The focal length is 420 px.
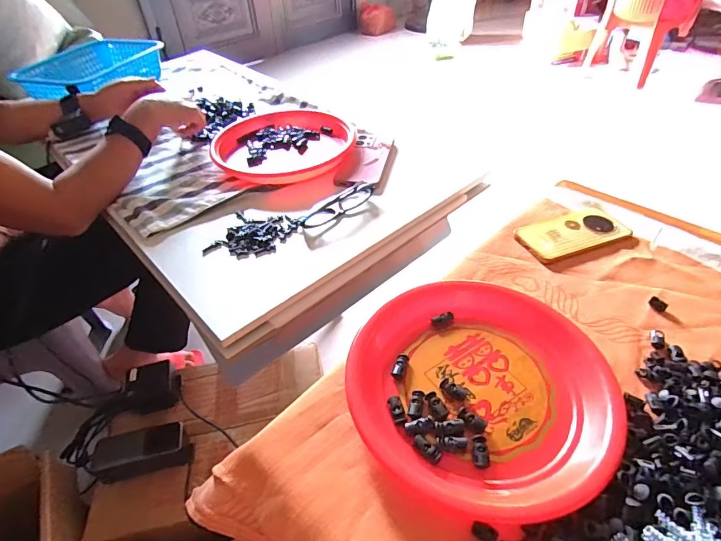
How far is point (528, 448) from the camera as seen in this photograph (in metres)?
0.381

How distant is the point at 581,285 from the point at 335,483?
1.275 feet

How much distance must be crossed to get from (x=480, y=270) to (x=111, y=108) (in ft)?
2.653

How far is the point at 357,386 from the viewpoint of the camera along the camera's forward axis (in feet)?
1.355

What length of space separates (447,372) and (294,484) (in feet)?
0.607

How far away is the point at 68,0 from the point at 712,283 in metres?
2.718

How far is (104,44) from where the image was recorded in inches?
44.26

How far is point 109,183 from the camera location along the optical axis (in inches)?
26.84

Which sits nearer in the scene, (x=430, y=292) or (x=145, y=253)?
(x=430, y=292)

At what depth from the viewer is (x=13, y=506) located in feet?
2.191

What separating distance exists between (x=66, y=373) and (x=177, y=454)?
28.0 cm

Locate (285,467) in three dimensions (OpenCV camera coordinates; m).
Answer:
(-0.067, 0.177, 0.376)

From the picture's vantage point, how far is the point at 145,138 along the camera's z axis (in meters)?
0.695

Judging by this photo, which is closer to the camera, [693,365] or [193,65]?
[693,365]

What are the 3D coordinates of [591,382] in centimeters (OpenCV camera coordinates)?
(23.2, 11.3, 41.6)

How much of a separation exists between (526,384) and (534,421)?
0.128ft

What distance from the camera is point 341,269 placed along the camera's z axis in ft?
1.825

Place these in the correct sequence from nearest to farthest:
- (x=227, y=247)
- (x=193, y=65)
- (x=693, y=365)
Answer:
(x=693, y=365), (x=227, y=247), (x=193, y=65)

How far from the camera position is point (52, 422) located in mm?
937

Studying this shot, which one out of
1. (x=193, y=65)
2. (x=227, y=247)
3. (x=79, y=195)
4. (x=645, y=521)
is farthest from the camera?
(x=193, y=65)

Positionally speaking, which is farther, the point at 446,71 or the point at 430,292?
the point at 446,71

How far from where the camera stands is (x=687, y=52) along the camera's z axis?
2.107m

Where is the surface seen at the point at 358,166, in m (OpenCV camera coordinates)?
(-0.003, -0.177, 0.707)
